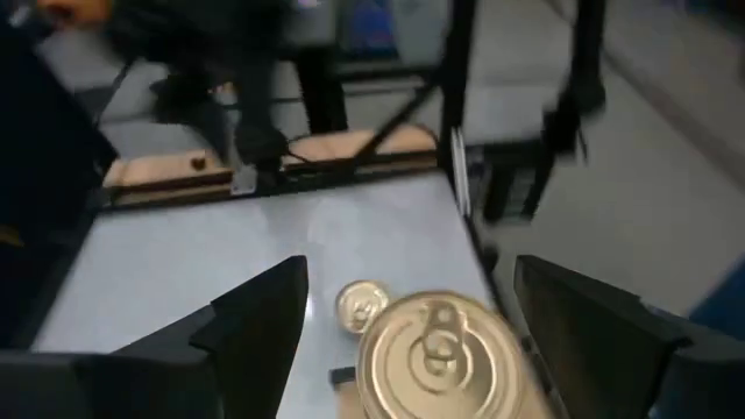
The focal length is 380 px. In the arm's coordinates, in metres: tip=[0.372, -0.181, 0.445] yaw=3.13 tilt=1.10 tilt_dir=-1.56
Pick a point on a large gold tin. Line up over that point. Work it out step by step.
Large gold tin: at (442, 354)
Where the gripper would land: (408, 393)
Error right in the image ≈ 0.019 m
Error up in the image ≈ 0.017 m
Image right, in the arm's axes = (cos(yaw), sin(yaw)) = (cos(3.13), sin(3.13)) = (-1.000, 0.012)
Image up, in the arm's axes = (-sin(yaw), cos(yaw)) = (-0.012, -1.000)
Move = error right × image right + error up × image up = 0.019 × (-1.000, 0.012) + 0.017 × (-0.012, -1.000) = (-0.019, -0.017) m
Target = tip + move = (0.372, -0.181) + (-0.019, -0.017) = (0.353, -0.198) m
Length of the move = √((-0.019)² + (-0.017)²) = 0.025 m
Lined up already (within 0.02 m)? 0.025 ≥ 0.02, so no
